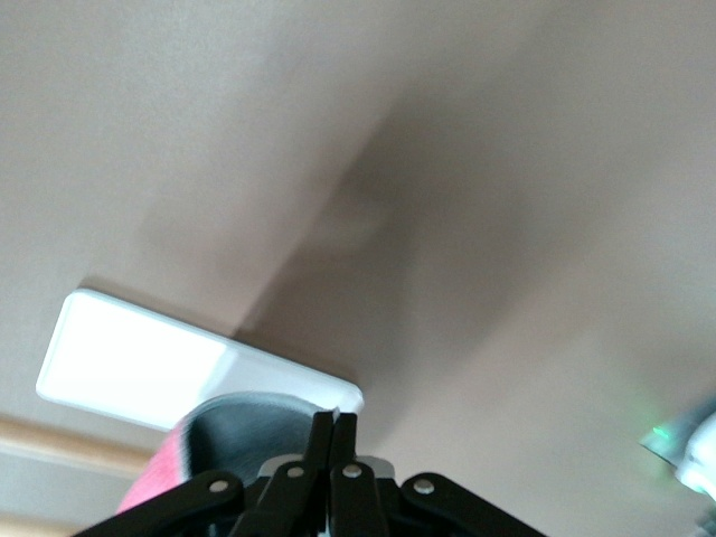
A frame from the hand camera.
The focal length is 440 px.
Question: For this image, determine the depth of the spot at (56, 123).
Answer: 25.2 centimeters.

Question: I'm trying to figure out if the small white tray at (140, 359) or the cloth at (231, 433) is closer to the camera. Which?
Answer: The cloth.

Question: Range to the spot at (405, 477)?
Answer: 45.7 centimeters.

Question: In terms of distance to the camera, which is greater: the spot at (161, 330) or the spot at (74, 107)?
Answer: The spot at (161, 330).

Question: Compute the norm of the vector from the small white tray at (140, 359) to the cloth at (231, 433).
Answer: 17.5 centimeters.

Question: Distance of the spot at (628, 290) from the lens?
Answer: 36.6 centimeters.

